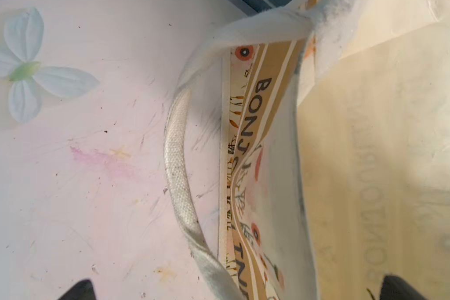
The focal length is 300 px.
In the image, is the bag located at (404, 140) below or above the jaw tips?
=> Above.
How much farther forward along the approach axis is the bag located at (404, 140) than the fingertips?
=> 195 mm.
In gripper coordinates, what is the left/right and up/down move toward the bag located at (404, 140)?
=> 163 mm to the right, 72 mm down.
